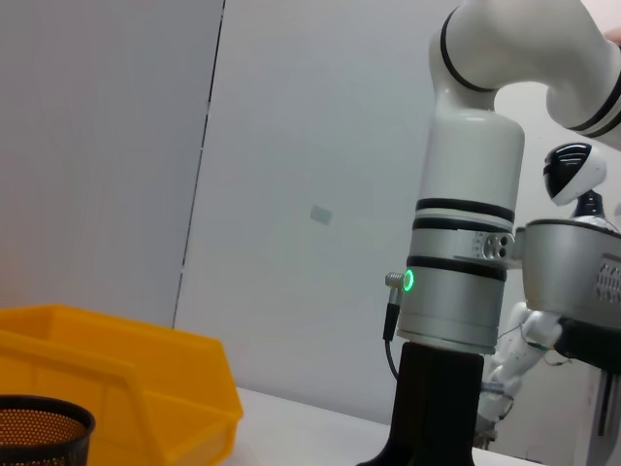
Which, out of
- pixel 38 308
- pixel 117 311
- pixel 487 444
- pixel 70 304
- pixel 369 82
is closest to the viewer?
pixel 38 308

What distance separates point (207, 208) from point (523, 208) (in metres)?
1.909

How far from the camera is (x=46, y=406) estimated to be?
0.369 m

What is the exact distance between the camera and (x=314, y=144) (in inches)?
33.51

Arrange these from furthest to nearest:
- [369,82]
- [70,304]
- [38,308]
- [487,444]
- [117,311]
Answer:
[487,444]
[369,82]
[117,311]
[70,304]
[38,308]

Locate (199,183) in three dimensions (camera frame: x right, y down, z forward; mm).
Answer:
(-157, -79, 889)

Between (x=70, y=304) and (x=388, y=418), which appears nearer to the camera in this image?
(x=70, y=304)

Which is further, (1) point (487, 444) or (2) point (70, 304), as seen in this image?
(1) point (487, 444)

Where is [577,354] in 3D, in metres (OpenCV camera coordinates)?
(0.869, 0.379, 1.894)

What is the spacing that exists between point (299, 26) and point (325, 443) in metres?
0.572

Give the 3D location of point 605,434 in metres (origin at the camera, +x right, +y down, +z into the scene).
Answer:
(0.955, 0.630, 1.886)

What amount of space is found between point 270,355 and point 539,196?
6.335 feet

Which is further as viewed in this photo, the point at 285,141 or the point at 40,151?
the point at 285,141

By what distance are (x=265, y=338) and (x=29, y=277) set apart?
0.358 metres

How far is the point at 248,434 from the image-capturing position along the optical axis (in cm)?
66.3

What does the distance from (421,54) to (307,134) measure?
19.2 cm

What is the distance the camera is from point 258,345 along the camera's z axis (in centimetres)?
86.1

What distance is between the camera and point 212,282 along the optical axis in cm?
88.1

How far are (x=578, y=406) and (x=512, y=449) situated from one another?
0.308 metres

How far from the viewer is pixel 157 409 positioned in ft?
1.810

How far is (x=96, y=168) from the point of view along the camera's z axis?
2.191 ft

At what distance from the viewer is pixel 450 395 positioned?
1.292 feet

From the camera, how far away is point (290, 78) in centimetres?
86.2
